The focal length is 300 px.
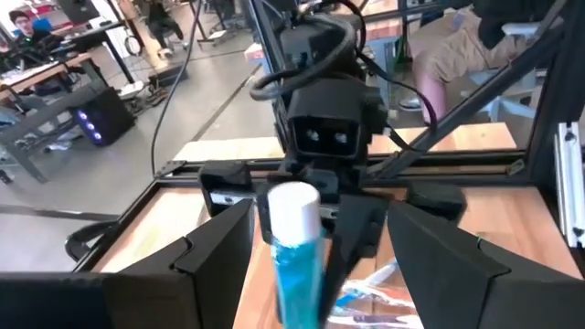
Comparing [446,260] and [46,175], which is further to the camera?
[46,175]

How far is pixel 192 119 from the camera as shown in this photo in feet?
10.17

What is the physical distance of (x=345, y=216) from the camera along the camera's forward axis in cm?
18.4

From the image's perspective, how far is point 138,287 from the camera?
41mm

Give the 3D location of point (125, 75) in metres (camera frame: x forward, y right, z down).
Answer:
(3.766, -2.166, -1.177)

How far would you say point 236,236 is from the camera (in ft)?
0.28

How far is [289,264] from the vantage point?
136 millimetres

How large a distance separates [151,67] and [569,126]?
14.981 feet

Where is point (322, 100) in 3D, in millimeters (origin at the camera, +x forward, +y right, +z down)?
(184, 17, -42)

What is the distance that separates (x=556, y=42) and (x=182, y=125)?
3.08 m

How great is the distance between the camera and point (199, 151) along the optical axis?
0.76m

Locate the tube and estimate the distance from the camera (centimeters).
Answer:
[294,256], 13.4 centimeters

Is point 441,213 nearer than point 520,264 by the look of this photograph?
No

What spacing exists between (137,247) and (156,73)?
399.9cm

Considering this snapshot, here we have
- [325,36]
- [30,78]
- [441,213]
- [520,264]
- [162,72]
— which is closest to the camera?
[520,264]

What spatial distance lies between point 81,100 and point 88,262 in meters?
3.02

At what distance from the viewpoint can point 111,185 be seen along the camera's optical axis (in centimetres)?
244.1

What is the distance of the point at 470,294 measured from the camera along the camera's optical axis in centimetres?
6.4
